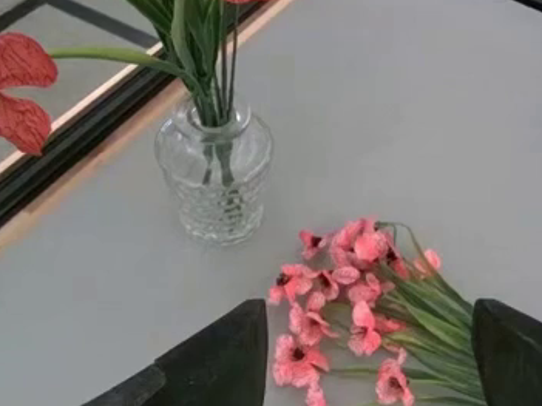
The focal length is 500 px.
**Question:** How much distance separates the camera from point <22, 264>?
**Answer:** 13.9in, roughly.

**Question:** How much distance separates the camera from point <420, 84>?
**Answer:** 18.8in, roughly.

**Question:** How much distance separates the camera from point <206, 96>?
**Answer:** 10.7in, roughly.

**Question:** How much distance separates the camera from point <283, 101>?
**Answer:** 18.1in, roughly.

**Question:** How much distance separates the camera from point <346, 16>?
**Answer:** 21.3in, roughly.

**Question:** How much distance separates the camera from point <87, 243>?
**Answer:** 14.4in, roughly.

